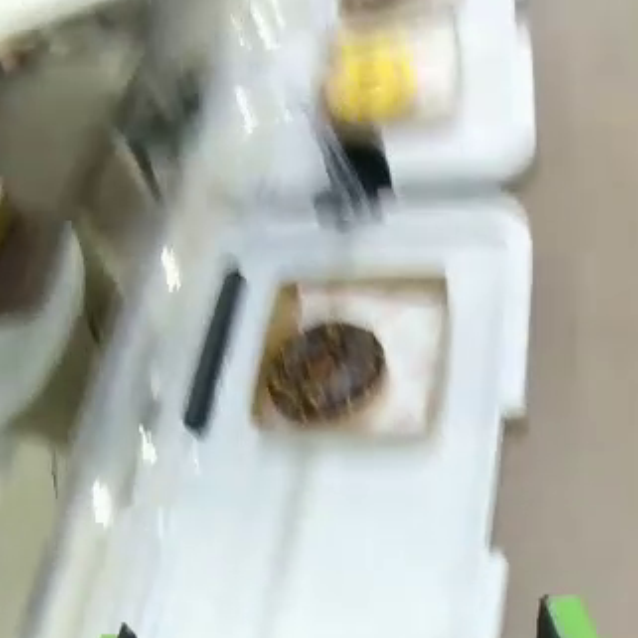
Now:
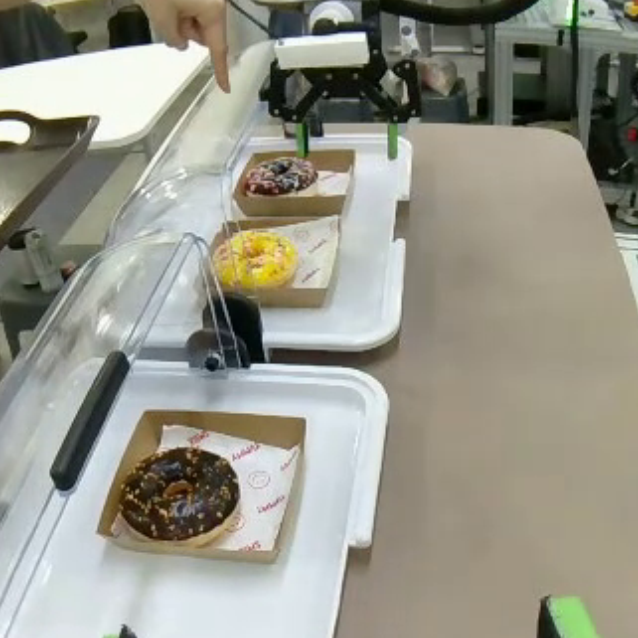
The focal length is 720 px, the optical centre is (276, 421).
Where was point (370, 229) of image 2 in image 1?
[490, 37]
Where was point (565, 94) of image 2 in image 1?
out of view
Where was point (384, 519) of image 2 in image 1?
[537, 379]
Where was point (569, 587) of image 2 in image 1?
out of view
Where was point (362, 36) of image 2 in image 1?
out of view
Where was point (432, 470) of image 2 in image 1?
[583, 319]
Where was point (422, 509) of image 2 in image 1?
[575, 365]
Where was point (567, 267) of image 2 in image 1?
out of view
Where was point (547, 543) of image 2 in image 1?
out of view
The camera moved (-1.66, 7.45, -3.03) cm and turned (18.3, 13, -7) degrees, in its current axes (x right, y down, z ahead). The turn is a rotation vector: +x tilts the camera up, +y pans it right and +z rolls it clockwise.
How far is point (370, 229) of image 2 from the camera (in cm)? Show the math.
Same point in image 1: (490, 37)
Lens distortion: too large to triangulate
Depth ≈ 80.9 cm
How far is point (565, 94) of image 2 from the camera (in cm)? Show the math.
Same point in image 1: out of view, so can't triangulate
Depth ≈ 262.5 cm
